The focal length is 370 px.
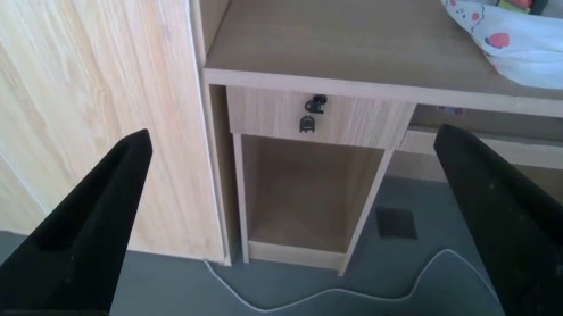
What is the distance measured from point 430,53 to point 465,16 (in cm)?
6.8

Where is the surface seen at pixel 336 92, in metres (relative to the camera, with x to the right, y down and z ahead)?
(0.080, -0.095, 0.557)

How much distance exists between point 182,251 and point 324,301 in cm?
42.4

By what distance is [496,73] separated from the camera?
568 millimetres

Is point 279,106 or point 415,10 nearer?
point 279,106

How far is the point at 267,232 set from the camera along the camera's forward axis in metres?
1.050

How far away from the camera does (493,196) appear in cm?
10.2

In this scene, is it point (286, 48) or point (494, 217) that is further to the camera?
point (286, 48)

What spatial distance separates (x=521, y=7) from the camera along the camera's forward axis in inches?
24.67

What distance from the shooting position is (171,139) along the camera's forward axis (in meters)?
0.679

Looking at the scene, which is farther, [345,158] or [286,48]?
[345,158]

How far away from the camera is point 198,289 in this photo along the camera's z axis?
107.1cm

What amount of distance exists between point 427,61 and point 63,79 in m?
0.584

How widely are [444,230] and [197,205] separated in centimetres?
79.9

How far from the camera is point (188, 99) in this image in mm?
598

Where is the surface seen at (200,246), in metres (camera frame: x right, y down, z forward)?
(-0.219, 0.241, 0.999)

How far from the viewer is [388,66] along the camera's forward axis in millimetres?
569

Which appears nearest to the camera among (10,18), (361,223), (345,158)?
(10,18)

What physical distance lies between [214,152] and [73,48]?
0.291 meters

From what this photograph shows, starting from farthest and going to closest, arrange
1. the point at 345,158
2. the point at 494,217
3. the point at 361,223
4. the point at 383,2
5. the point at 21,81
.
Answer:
the point at 345,158
the point at 361,223
the point at 383,2
the point at 21,81
the point at 494,217

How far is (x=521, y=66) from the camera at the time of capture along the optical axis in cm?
53.7

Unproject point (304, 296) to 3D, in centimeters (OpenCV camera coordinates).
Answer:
(6.4, 39.5, 106.6)

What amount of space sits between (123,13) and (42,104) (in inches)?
11.21
